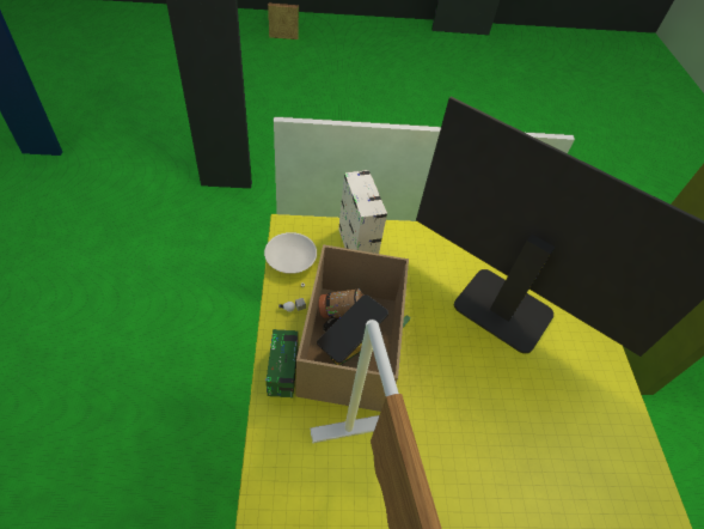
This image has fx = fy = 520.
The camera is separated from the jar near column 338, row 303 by 1.18 m.
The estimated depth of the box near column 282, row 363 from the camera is 1.11 m.
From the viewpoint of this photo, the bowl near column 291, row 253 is 1.38 m away.
